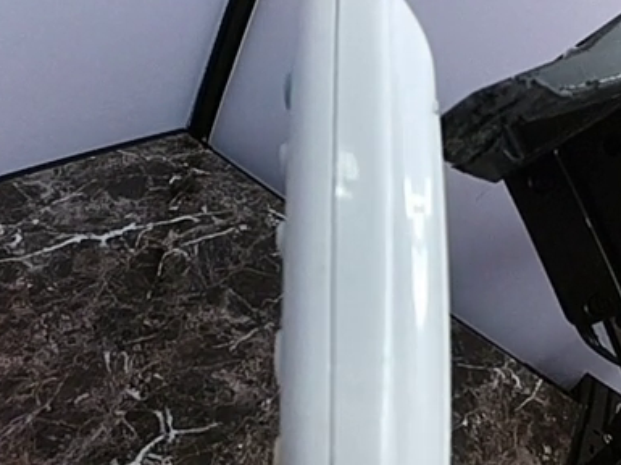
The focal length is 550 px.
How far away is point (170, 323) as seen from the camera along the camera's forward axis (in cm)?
52.8

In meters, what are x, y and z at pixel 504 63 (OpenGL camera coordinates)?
(0.242, 0.213, -0.646)

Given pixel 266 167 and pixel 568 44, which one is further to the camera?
pixel 266 167

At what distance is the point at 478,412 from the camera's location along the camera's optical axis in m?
0.57

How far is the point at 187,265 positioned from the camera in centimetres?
60.9

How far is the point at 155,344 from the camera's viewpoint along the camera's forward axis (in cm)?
50.0

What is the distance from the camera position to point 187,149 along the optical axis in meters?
0.82

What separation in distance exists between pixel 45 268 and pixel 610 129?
524 millimetres

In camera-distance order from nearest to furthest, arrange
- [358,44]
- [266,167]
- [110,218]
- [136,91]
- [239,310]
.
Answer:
[358,44] < [239,310] < [110,218] < [136,91] < [266,167]

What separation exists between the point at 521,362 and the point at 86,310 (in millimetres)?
550

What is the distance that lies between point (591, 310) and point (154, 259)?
51.6cm

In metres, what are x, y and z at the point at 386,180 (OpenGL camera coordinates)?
(0.009, 0.006, -0.067)

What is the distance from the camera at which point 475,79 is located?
67.4cm

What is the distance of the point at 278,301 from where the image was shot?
615mm

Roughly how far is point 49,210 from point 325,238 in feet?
1.99

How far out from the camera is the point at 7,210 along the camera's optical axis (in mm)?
561

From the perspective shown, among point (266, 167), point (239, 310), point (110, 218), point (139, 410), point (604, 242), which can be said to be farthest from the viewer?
point (266, 167)

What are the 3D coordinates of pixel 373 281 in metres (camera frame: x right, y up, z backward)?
(0.007, -0.006, -0.063)

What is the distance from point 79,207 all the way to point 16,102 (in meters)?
0.15

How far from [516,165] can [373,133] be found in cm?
9.3

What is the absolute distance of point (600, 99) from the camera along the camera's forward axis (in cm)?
10.6

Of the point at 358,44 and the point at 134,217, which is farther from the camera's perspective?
the point at 134,217
